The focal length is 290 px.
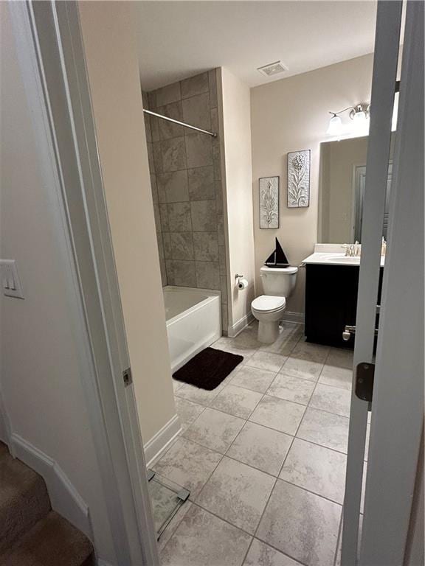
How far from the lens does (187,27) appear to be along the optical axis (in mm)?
1872

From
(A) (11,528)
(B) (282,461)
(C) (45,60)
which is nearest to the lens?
(C) (45,60)

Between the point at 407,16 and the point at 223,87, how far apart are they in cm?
249

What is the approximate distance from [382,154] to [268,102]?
2.86 m

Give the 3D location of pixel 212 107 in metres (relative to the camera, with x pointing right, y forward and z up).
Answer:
(0.00, 2.57, 1.58)

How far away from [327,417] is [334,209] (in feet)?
6.22

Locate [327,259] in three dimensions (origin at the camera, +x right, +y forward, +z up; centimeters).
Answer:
(107, 266, 22)

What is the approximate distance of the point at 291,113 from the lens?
2.77 metres

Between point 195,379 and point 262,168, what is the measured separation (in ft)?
7.30

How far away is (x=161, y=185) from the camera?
3.09 meters

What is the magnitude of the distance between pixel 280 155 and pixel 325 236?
3.08 feet

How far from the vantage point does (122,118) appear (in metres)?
1.25

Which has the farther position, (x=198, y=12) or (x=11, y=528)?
(x=198, y=12)

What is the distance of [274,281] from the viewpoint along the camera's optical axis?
9.90 ft

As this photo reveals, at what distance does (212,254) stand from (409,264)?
8.34 ft

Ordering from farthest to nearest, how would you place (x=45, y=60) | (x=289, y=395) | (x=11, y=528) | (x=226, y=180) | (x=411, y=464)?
(x=226, y=180), (x=289, y=395), (x=11, y=528), (x=45, y=60), (x=411, y=464)

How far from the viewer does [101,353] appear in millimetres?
800

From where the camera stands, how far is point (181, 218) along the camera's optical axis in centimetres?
305

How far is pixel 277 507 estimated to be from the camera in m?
1.32

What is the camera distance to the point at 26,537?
3.67 ft

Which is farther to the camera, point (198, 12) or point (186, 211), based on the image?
point (186, 211)

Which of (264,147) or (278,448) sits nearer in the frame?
(278,448)

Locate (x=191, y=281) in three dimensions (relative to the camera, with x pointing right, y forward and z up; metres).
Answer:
(-0.23, 3.19, 0.02)
